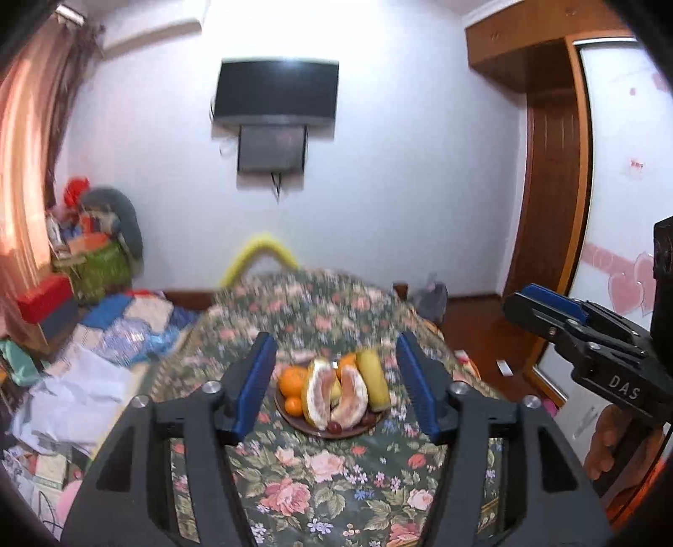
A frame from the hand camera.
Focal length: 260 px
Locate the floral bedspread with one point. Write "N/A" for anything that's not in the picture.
320,476
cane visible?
no
